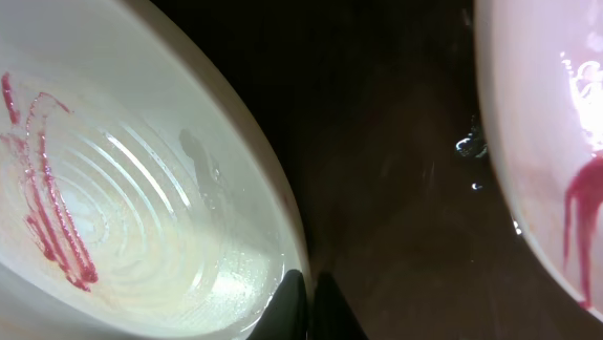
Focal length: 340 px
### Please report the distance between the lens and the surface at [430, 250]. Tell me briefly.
Its depth is about 3.7 in.

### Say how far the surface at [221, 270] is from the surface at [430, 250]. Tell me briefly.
It's about 2.6 in.

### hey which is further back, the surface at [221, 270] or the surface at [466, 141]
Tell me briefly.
Probably the surface at [221, 270].

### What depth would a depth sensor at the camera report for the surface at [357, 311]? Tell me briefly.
4.4 in, roughly.

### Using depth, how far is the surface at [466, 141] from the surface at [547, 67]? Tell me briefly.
Best guess: 0.8 in.

